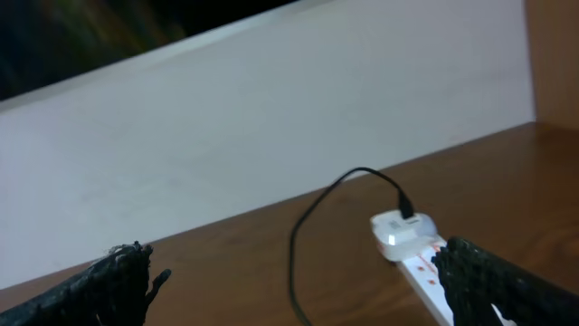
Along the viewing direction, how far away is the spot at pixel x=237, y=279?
45.3 centimeters.

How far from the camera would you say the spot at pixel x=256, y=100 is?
59.1 centimeters.

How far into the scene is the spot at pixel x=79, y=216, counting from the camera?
63.4 centimeters.

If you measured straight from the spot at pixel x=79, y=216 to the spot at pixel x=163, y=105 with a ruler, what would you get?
31.6 centimeters.

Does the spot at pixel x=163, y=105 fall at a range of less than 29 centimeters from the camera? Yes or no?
No.

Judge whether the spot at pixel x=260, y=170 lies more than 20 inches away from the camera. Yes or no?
Yes.

